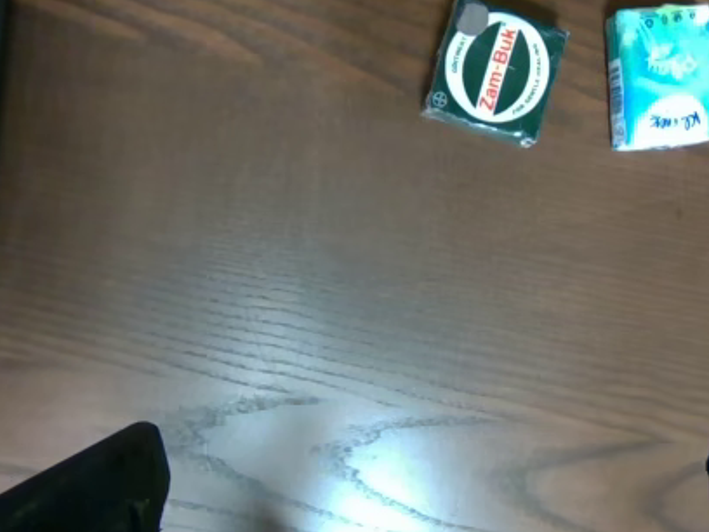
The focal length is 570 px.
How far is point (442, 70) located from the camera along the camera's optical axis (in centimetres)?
28.6

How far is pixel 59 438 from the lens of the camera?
34.6cm

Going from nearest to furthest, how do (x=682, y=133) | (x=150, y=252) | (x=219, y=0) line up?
(x=682, y=133) → (x=219, y=0) → (x=150, y=252)

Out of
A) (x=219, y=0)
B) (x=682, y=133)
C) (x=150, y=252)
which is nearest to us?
(x=682, y=133)

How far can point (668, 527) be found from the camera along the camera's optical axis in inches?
13.83

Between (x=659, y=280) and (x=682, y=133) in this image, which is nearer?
(x=682, y=133)

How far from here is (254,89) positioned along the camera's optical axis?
1.031 feet

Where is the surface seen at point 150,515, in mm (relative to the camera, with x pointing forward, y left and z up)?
(101, 34, -42)

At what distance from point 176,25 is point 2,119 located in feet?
0.337

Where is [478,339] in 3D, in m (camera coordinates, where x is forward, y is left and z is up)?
(0.333, -0.075, -0.044)

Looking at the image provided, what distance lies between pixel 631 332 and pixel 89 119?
333 mm

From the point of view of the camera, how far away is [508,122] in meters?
0.288

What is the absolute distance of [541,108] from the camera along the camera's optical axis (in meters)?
0.287

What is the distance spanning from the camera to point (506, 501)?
1.147 feet

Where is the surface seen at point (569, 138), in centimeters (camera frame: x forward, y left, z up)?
(31.4, -12.5, 7.4)

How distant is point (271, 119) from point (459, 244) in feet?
0.413

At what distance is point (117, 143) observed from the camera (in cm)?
32.0

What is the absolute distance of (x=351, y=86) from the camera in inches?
12.32

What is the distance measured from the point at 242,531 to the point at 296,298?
0.484 ft

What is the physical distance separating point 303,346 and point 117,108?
0.535 ft

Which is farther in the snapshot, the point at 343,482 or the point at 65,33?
the point at 343,482

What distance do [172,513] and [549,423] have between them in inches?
9.19

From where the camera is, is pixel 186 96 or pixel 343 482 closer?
pixel 186 96
